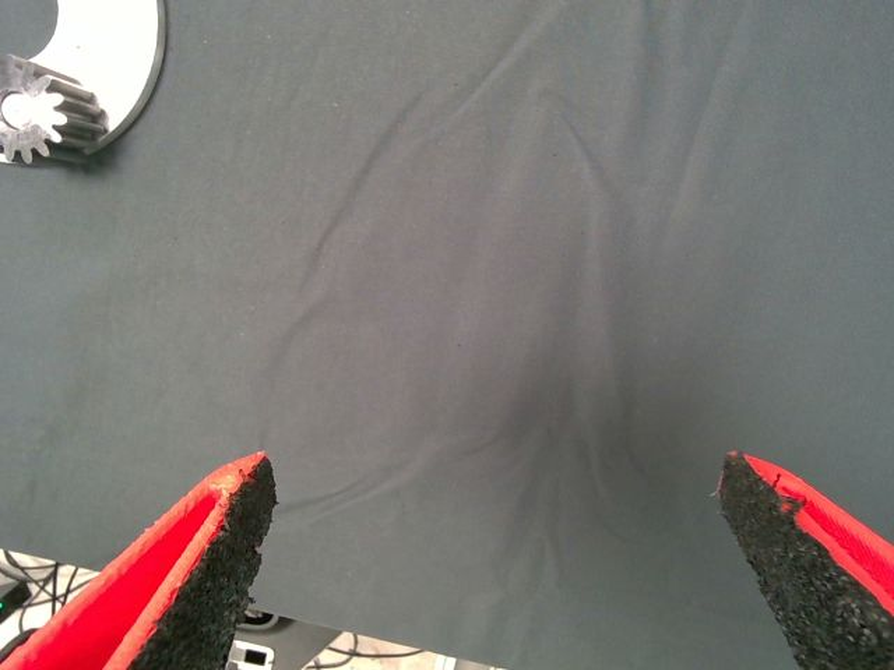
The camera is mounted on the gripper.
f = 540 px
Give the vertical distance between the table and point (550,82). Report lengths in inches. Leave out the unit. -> 0.0
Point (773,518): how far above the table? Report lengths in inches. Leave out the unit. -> 7.6
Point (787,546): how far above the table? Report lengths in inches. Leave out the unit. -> 7.8
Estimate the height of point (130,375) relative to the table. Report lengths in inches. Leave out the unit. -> 0.0
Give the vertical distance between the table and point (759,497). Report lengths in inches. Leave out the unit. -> 7.5
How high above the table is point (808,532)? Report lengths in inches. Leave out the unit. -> 7.9
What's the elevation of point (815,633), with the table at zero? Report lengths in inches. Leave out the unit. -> 8.1
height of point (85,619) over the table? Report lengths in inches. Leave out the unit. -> 8.4
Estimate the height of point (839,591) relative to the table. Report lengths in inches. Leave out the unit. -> 8.2
